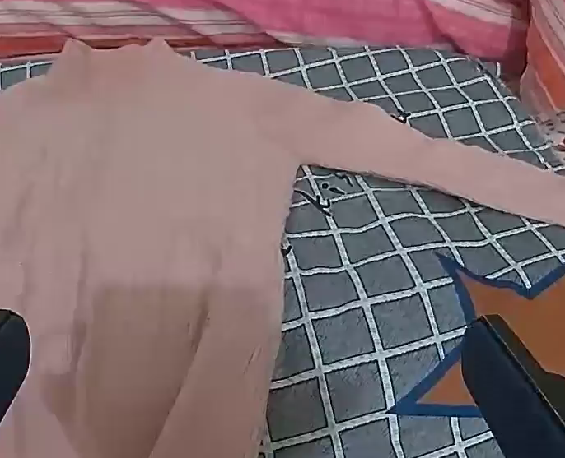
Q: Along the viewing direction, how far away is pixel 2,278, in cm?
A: 33.5cm.
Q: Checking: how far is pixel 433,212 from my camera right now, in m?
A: 0.415m.
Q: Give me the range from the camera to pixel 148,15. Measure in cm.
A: 59.3cm.
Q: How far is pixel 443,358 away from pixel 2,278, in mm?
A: 316mm.
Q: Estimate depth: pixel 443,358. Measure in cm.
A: 32.1cm.
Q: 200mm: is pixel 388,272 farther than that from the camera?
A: Yes.
